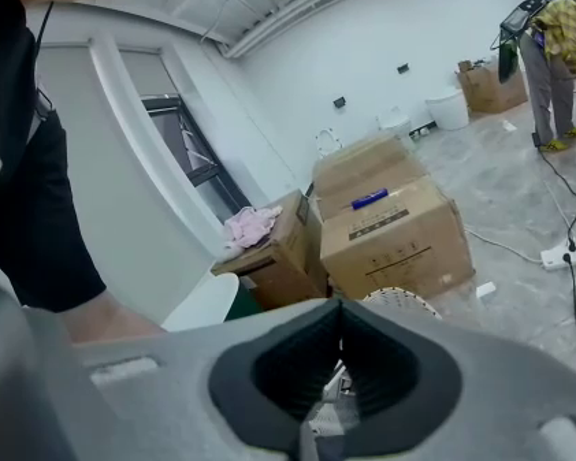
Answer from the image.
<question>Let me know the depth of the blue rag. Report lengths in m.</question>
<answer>not in frame</answer>
